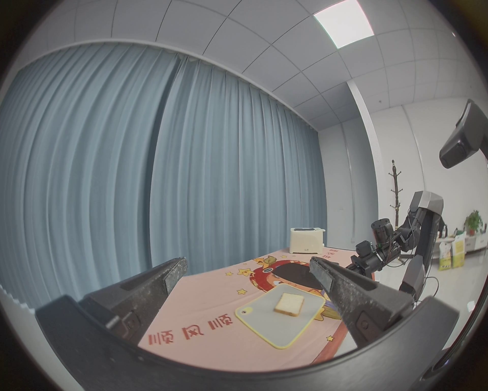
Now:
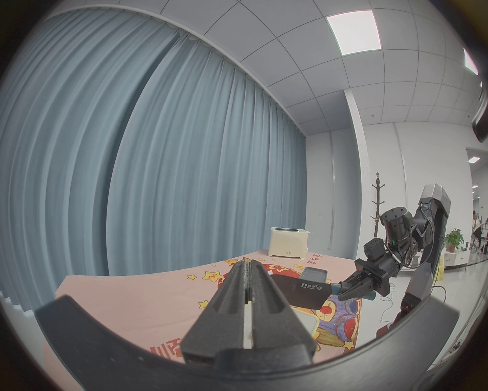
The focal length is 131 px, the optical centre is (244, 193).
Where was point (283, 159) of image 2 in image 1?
[298, 159]
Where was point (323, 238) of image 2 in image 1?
[345, 231]
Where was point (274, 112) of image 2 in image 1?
[282, 114]
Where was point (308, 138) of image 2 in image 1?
[320, 133]
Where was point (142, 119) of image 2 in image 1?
[167, 146]
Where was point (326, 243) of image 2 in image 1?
[349, 236]
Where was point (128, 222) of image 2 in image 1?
[168, 235]
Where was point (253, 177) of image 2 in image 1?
[270, 181]
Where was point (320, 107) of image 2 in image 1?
[327, 101]
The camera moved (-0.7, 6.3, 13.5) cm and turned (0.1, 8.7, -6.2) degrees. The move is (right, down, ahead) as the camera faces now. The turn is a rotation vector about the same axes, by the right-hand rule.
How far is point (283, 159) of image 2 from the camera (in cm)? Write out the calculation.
In image 1: (298, 159)
Lens distortion: small
Corrected for the turn = (298, 159) rotated by (-0.1, -8.7, 6.2) degrees = (279, 166)
Disparity in y = 166 - 159 = 7 px, too small to triangulate
Depth ≈ 210.1 cm
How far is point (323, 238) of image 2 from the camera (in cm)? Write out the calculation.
In image 1: (345, 231)
Lens distortion: too large to triangulate
Depth ≈ 257.0 cm
